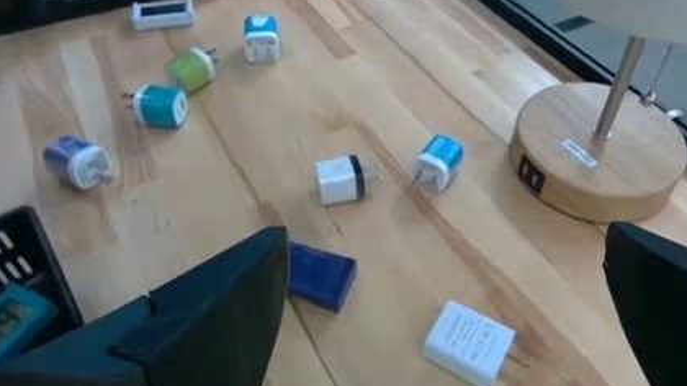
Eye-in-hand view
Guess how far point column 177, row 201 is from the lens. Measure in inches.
17.0 inches
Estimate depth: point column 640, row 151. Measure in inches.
15.8 inches
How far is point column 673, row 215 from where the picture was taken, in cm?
40.1 centimeters
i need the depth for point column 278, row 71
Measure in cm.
53.8 centimeters
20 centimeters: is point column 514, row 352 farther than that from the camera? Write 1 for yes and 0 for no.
1
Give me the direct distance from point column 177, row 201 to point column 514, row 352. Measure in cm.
27.1 centimeters
